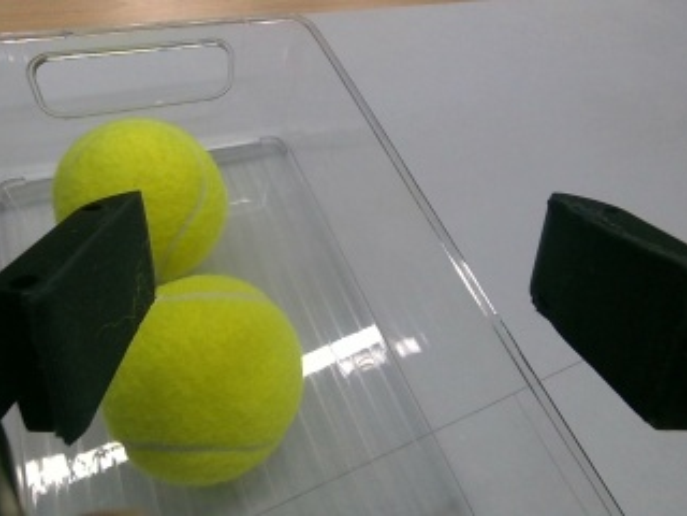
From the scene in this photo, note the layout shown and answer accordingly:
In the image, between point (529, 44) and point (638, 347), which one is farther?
point (529, 44)

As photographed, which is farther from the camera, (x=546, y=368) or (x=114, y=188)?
(x=546, y=368)

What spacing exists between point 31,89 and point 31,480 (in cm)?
15.4

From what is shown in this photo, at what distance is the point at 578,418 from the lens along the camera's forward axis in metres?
0.223

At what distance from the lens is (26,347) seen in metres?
0.062

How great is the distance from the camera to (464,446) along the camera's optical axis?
20.2 centimetres

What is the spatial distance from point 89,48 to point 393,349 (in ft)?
0.596

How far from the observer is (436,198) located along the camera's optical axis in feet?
0.906

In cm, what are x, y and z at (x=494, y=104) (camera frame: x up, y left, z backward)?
(11.0, -10.8, -34.2)

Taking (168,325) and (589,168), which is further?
(589,168)

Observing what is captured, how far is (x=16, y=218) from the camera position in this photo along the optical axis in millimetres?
208

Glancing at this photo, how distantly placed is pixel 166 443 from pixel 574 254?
0.120 meters

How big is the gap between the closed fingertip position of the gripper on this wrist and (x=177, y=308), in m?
0.063

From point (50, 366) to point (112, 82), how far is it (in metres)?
0.248

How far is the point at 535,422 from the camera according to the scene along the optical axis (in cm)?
21.7

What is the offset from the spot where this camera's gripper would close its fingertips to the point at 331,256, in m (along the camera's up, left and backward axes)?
(-0.004, 0.004, -0.127)

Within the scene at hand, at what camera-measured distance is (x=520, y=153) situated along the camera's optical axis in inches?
12.53

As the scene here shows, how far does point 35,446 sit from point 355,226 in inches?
6.69

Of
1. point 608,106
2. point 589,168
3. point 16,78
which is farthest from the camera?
point 608,106

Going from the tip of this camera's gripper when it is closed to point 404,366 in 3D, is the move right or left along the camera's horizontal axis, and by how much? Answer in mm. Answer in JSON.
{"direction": "right", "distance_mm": 30}

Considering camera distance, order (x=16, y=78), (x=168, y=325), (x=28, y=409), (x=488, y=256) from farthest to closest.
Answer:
1. (x=488, y=256)
2. (x=16, y=78)
3. (x=168, y=325)
4. (x=28, y=409)

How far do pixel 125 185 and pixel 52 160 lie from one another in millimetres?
100

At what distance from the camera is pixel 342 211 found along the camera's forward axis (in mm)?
253

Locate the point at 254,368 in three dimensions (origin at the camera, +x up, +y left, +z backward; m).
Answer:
(-0.034, 0.028, -0.142)

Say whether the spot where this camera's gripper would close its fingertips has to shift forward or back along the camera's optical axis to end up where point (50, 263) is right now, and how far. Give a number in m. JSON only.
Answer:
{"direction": "back", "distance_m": 0.040}

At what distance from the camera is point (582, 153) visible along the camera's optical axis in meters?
0.335

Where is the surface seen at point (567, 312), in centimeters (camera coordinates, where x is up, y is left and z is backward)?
(-1.0, -4.3, -9.1)
